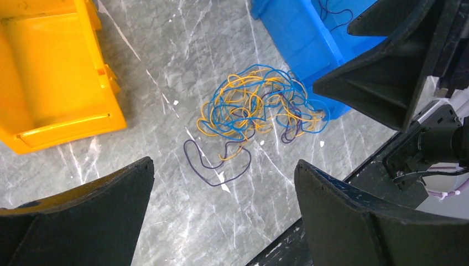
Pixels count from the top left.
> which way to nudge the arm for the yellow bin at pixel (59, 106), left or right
Left
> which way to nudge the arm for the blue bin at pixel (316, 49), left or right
Right
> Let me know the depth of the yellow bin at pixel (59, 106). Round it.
12 inches
